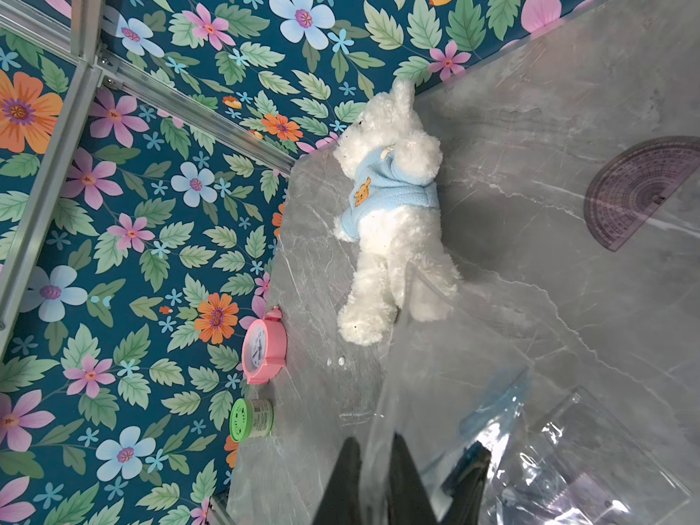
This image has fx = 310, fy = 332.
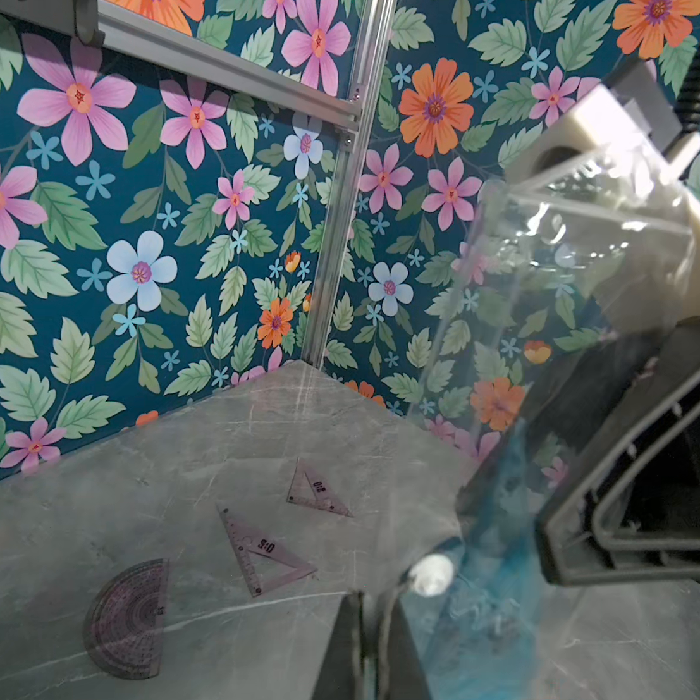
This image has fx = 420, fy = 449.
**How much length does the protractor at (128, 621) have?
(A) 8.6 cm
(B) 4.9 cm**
A

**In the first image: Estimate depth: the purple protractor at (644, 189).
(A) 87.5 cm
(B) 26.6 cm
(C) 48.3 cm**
B

